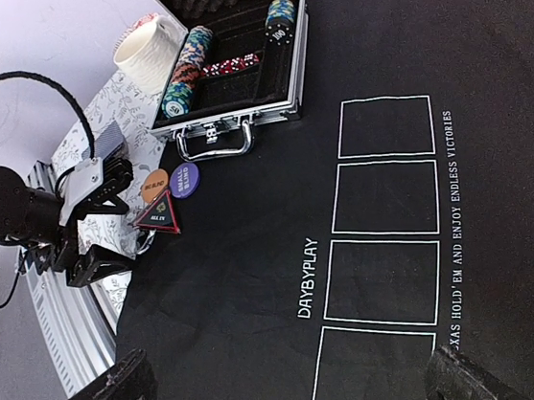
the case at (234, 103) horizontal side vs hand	left
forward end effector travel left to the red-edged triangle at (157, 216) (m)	0.269
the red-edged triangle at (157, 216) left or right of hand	left
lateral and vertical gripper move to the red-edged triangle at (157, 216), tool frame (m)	left: 0.155, then down: 0.087
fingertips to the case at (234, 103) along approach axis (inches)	11.8
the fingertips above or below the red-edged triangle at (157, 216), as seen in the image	below
